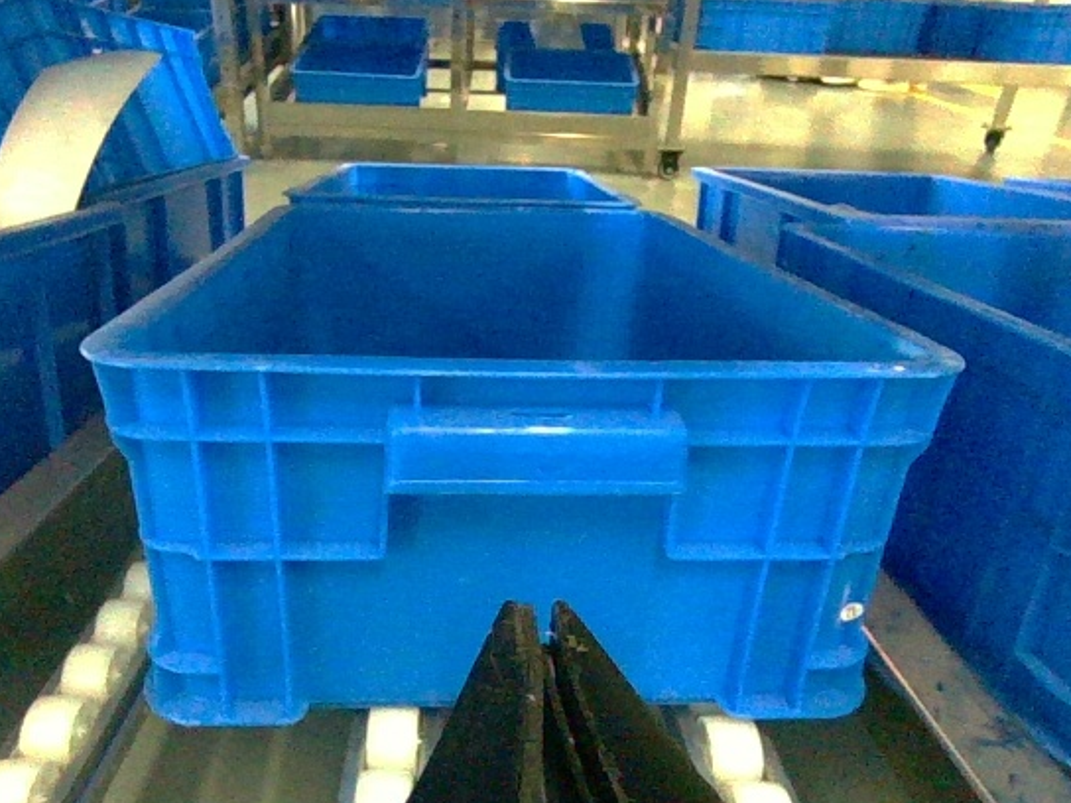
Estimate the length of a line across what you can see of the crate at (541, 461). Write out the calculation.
Physical size ≈ 29.0 cm
Opposite edges: (130, 467), (914, 456)
Size in pixels = √((914 − 130)² + (467 − 456)²) = 784 px
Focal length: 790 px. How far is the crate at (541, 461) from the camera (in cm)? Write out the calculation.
Depth = focal length × physical size / size in pixels = 790 × 29.0 / 784 = 29.2 cm
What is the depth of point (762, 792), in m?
0.310
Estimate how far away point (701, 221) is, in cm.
104.4
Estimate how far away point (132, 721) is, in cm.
37.1
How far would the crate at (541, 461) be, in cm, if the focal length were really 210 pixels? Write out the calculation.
Depth = focal length × physical size / size in pixels = 210 × 29.0 / 784 = 7.8 cm
